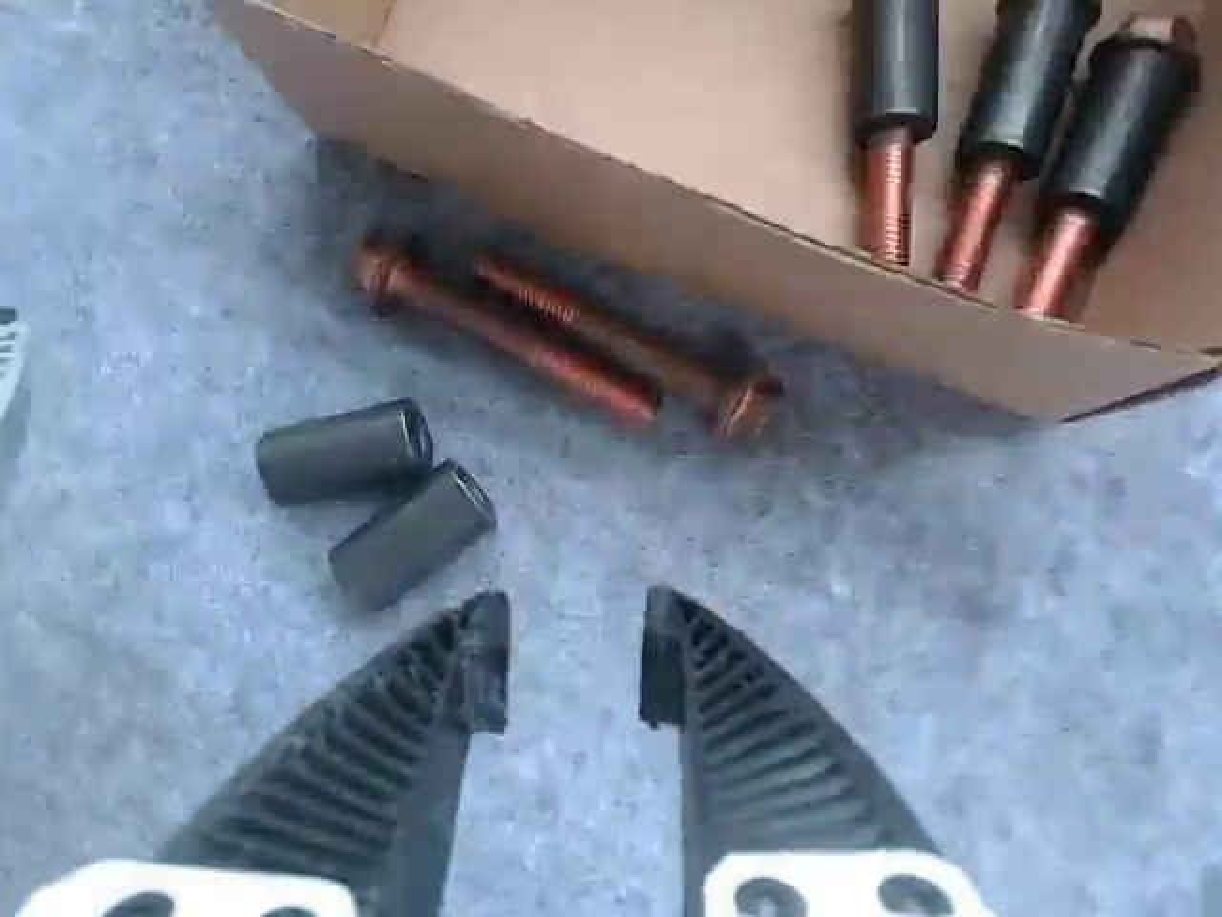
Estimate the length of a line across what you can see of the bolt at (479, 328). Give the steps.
Real span ≈ 8.1 cm
Edge pixels: (358, 265), (654, 421)
Span in the image = sqrt((654 - 358)^2 + (421 - 265)^2) = 335 px
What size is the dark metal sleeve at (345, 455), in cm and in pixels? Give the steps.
Real span ≈ 3.9 cm
Edge pixels: (260, 475), (430, 437)
Span in the image = sqrt((430 - 260)^2 + (475 - 437)^2) = 174 px
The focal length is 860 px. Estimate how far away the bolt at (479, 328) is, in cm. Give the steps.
Depth = focal length * real span / span in the image = 860 * 8.1 / 335 = 20.8 cm
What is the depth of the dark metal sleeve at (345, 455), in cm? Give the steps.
Depth = focal length * real span / span in the image = 860 * 3.9 / 174 = 19.3 cm
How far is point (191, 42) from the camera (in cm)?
22.5
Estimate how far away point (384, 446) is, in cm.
19.1
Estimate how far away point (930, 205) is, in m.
0.192
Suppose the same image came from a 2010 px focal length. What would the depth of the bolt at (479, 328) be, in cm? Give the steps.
Depth = focal length * real span / span in the image = 2010 * 8.1 / 335 = 48.6 cm
